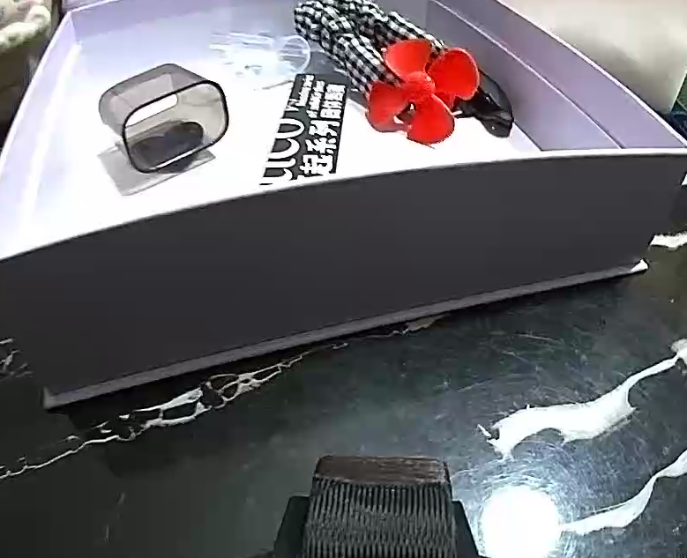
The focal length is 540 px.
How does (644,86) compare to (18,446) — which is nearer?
(18,446)

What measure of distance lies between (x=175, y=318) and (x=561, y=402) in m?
0.12

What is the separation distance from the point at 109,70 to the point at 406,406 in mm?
264

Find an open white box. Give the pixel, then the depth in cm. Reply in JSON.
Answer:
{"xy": [338, 238], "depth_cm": 14.0}

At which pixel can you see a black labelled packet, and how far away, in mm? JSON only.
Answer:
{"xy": [307, 137], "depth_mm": 206}

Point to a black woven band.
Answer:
[377, 546]

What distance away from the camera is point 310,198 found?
12.8cm

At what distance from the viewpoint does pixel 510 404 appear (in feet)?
0.50

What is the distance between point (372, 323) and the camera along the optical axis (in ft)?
0.56

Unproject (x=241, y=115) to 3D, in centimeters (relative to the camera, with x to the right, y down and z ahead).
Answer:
(-5.0, -8.2, 25.8)

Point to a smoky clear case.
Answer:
[166,123]

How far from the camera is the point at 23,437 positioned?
0.14 m

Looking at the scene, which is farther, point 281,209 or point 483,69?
point 483,69

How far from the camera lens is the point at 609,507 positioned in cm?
12.9

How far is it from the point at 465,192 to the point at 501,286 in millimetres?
50

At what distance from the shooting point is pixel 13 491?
0.419ft

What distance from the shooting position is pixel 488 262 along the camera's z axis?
0.17 metres

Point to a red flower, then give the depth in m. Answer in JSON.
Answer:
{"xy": [421, 88], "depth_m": 0.234}

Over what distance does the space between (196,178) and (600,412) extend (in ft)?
0.59

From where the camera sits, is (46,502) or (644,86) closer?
(46,502)

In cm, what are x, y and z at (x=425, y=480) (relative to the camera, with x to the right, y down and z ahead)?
(1.5, 3.5, 9.0)

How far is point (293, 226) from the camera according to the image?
0.13 metres
